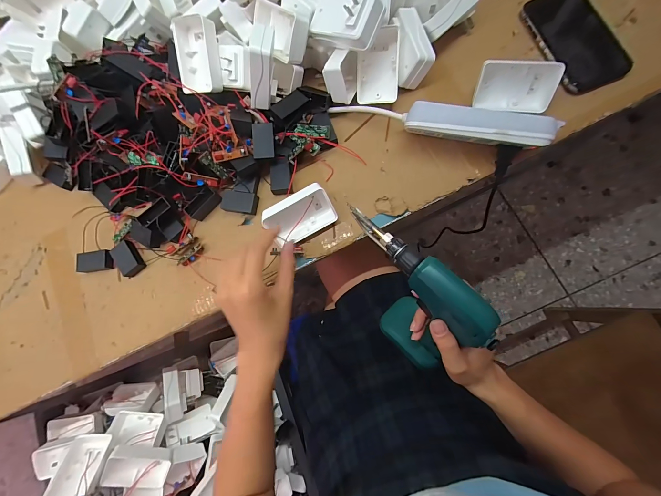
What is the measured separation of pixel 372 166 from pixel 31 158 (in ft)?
1.762

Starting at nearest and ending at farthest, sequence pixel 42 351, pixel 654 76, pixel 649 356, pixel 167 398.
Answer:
pixel 654 76, pixel 42 351, pixel 167 398, pixel 649 356

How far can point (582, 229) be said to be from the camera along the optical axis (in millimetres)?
1014

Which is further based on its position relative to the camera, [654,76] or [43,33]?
[43,33]

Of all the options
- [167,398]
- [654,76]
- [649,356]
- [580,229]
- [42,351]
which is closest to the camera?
[654,76]

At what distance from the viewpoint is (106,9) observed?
1.448ft

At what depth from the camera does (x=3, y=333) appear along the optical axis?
452 millimetres

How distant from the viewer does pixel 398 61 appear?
40.0 cm

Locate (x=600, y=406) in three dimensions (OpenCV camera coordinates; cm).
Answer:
(57.1, 33.6, 61.6)

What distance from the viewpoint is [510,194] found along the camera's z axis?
3.644ft

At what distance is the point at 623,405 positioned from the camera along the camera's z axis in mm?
701

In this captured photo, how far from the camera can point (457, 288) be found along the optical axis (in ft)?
0.837

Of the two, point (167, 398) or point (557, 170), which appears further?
point (557, 170)

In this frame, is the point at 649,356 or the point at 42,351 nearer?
the point at 42,351

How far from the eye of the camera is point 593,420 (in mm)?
625

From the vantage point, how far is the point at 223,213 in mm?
435

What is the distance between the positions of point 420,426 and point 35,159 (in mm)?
720

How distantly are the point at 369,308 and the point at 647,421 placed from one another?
74.8cm

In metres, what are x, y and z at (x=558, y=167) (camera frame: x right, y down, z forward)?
(0.828, -0.292, 1.057)

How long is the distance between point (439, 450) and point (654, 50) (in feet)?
1.884

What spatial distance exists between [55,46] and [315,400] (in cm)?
68.6

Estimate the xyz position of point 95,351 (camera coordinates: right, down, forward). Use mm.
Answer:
(-342, 150, 423)

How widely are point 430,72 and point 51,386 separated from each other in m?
0.719
